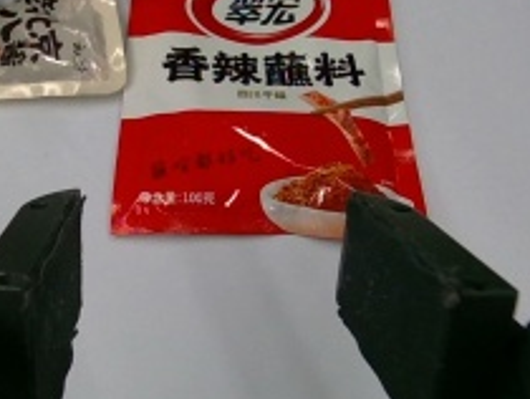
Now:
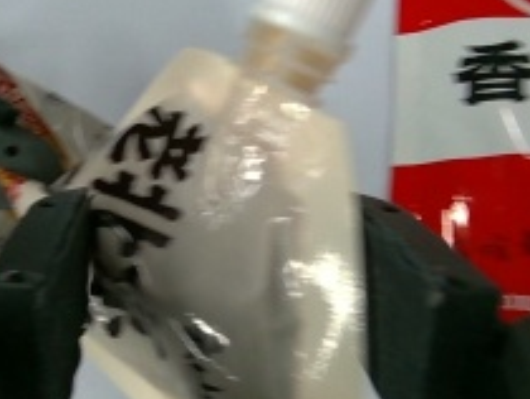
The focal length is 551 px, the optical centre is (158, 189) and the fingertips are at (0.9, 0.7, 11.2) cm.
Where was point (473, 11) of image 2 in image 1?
[175, 28]
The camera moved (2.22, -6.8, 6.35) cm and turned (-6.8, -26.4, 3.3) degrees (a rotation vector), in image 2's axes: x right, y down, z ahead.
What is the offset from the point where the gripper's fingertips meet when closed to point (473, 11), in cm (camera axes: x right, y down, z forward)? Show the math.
In image 1: (175, 28)
Lens distortion: small
With the camera's turn undone = (175, 28) rotated by (6.8, 26.4, -3.3) degrees = (447, -83)
Shift in y = -83 - 11 = -94 px
Pixels from centre = -83 - 189 = -272 px
Depth = (focal length × move down - pixels from centre × move ahead) / shift = (551 × (-6.8) - (-272) × 6.35) / (-94) = (-3746.8 - (-1727.2)) / (-94) = -2019.6 / (-94) = 21.5 cm
Right of the camera = (x - centre x) × depth / focal length = (473 - 158) × 21.5 / 551 = 12.3 cm
Down from the camera = (y - centre y) × depth / focal length = (11 - 189) × 21.5 / 551 = -6.9 cm
From the fingertips = (right, down, depth) - fingertips = (12.3, -6.9, 21.5) - (0.9, 0.7, 11.2) = (11.4, -7.6, 10.3) cm
Between the fingers? no
